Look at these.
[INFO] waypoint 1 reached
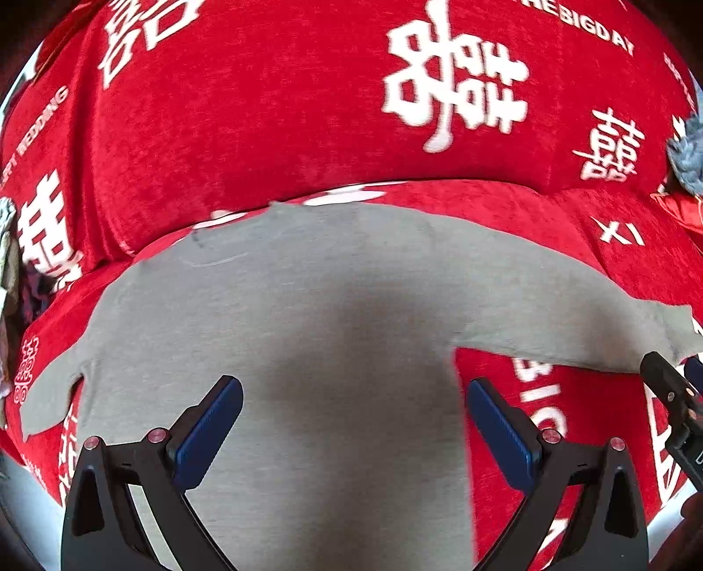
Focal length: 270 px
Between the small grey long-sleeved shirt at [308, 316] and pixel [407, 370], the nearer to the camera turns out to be pixel [407, 370].
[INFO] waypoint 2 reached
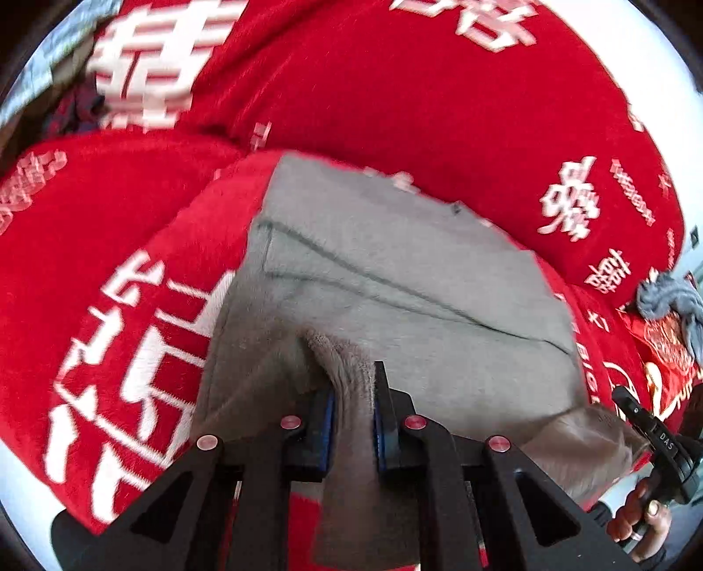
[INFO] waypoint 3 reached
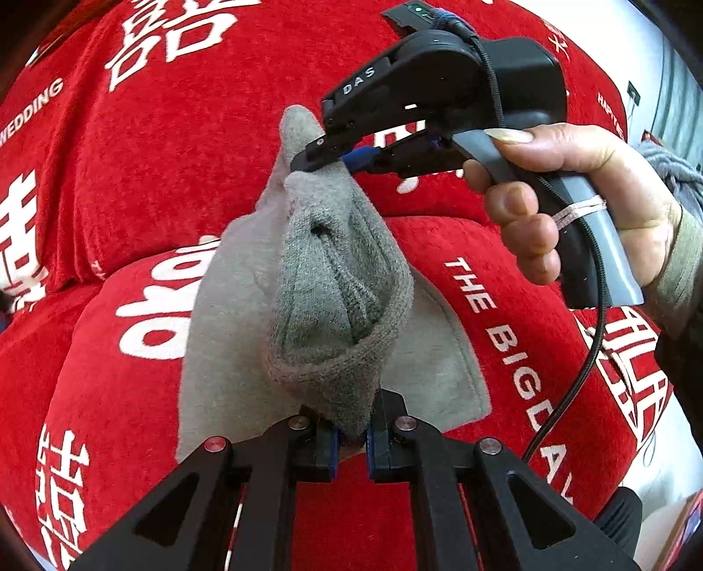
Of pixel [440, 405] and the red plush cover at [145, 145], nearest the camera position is pixel [440, 405].
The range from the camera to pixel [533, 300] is 305 millimetres.
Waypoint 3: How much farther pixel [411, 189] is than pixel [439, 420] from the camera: 204 millimetres.
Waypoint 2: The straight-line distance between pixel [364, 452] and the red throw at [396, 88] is 423 millimetres.
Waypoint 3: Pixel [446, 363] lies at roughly 207 millimetres from the camera.
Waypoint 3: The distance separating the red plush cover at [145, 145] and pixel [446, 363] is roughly 439 millimetres.
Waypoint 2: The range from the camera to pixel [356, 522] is 61 millimetres.
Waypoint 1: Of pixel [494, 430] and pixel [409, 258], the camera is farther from pixel [409, 258].
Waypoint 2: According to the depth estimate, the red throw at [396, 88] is 301 millimetres from the camera.
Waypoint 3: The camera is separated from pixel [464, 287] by 309 millimetres.
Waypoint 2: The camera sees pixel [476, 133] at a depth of 334 millimetres.
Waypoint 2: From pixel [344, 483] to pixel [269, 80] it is 476 millimetres.
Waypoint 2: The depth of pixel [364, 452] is 75 millimetres.
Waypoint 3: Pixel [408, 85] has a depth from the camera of 84 millimetres.
